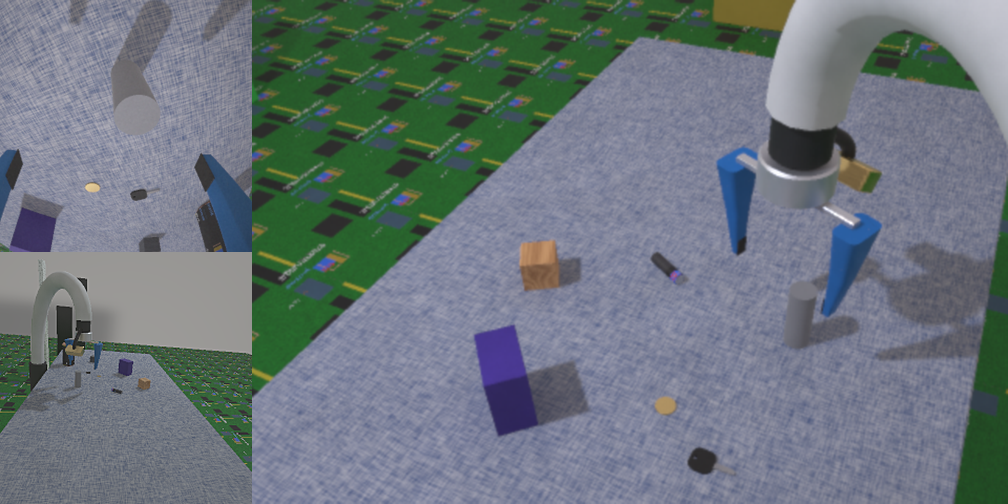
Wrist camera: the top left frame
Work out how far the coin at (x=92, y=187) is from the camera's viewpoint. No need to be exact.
approximately 26 cm
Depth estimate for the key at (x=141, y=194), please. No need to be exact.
approximately 27 cm
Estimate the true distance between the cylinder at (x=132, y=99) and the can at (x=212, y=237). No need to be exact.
approximately 29 cm
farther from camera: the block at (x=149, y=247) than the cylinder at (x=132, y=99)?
yes
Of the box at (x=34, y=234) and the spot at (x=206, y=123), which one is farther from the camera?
the box at (x=34, y=234)
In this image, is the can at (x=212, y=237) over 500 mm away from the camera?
no
